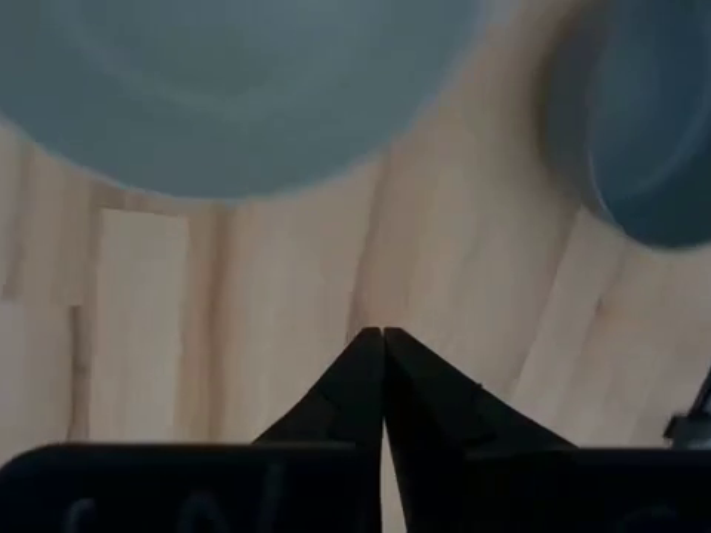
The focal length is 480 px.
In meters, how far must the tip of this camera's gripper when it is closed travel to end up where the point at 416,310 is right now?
0.188

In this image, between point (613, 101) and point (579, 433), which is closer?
point (613, 101)

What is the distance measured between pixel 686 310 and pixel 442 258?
8.96 inches

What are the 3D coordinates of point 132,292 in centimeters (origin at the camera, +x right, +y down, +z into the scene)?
(-11.2, 1.3, 23.8)

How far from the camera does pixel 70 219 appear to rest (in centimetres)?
21.8

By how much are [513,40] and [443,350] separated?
185 mm

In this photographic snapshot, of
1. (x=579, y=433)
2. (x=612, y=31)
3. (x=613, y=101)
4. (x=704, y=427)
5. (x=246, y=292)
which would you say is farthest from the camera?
(x=704, y=427)

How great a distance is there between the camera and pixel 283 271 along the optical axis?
0.259 metres

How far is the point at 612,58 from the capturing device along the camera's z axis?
10.74 inches

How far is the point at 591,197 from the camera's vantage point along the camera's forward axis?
0.797ft

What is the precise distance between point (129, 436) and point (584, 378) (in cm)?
31.7

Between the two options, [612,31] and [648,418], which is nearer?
[612,31]

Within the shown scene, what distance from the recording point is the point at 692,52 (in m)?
0.288

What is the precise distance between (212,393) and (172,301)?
0.061 metres

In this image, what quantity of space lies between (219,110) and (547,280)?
0.229 m

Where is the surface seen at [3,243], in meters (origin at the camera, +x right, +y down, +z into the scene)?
(-0.159, -0.010, 0.213)

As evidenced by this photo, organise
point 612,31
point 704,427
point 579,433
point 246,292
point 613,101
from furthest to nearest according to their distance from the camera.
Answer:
point 704,427, point 579,433, point 613,101, point 246,292, point 612,31

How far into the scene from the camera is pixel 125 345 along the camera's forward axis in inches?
9.69

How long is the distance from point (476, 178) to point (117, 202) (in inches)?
7.43

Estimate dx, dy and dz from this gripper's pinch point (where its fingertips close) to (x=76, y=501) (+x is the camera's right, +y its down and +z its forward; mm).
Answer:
(-29, -3, -75)

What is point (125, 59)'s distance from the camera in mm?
194

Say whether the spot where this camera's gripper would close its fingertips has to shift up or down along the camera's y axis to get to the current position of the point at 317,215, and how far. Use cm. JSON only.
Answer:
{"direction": "up", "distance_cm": 4.7}

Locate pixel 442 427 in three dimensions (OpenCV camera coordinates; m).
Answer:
(0.011, 0.021, 0.063)

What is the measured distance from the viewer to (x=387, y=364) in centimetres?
8.6

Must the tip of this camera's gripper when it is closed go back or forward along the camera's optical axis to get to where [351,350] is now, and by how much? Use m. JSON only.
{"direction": "back", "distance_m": 0.020}

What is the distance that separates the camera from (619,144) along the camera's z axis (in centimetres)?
29.6
